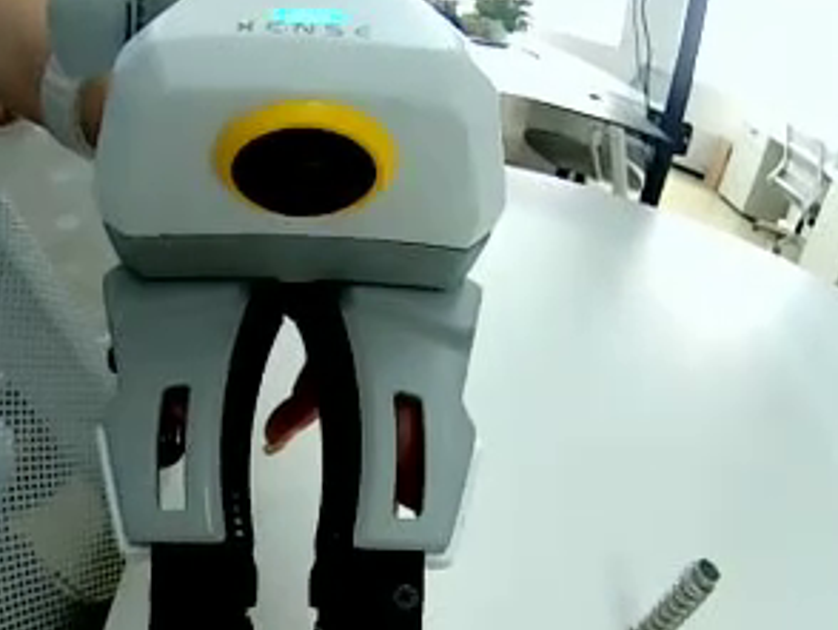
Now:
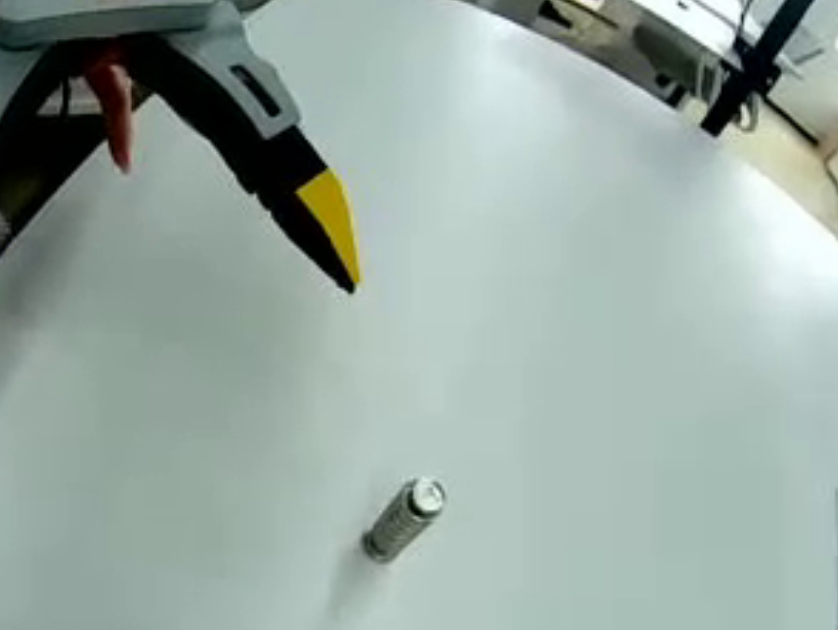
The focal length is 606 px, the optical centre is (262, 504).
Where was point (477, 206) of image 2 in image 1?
[553, 335]
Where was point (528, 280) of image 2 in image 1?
[621, 386]
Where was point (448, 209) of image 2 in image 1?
[536, 343]
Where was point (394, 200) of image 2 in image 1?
[495, 346]
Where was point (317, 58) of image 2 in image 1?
hidden
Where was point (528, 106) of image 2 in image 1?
[533, 235]
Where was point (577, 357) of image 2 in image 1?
[684, 437]
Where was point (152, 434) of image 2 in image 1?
hidden
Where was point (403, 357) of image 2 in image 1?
[577, 479]
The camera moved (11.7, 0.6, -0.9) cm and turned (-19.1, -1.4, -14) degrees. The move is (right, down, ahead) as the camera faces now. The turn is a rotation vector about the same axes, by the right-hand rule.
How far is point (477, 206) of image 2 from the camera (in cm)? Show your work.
Match in image 1: (553, 335)
Lens distortion: too large to triangulate
Depth by eye ≈ 33.6 cm
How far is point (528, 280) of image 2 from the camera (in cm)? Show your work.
Match in image 1: (621, 386)
Lens distortion: too large to triangulate
Depth by eye ≈ 31.8 cm
